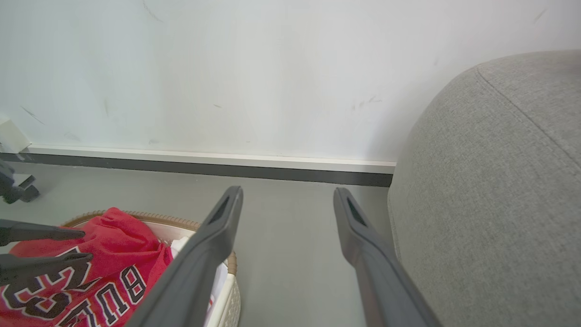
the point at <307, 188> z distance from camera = 55.8 centimetres
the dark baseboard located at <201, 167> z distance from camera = 60.0 centimetres
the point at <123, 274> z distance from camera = 30.2 centimetres
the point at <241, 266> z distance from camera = 42.0 centimetres
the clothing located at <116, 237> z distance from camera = 28.9 centimetres
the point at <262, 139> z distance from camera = 51.9 centimetres
